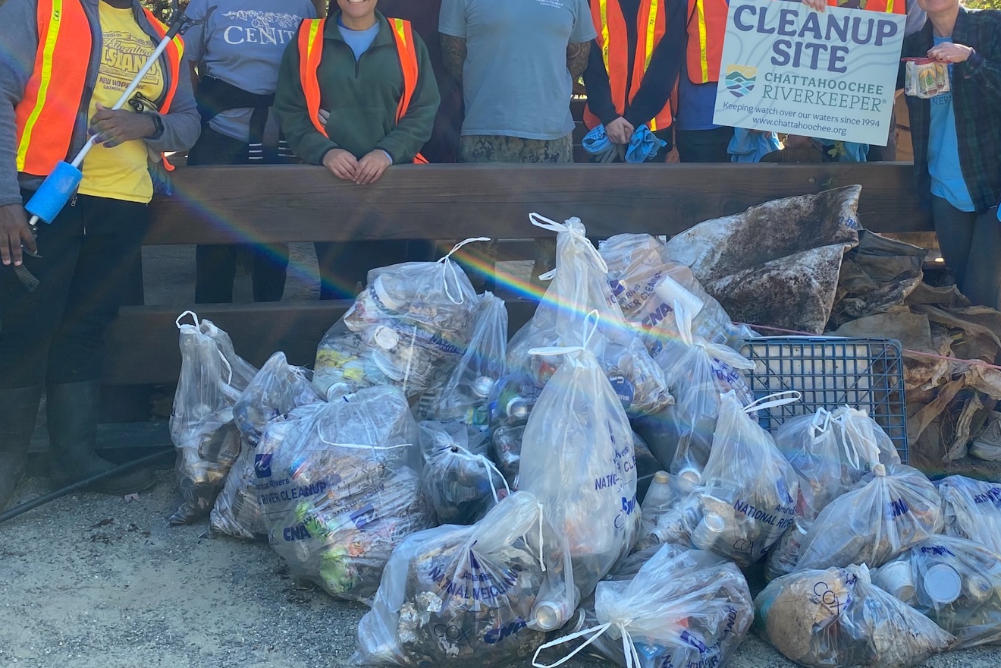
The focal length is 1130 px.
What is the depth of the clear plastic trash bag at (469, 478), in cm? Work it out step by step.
Edge pixels: (459, 421), (459, 524)
Actual size ≈ 29.6 cm
Size in the image = 524 - 421 = 103 px
Distance from the camera = focal length * actual size / size in the image = 1130 * 29.6 / 103 = 324.7 cm
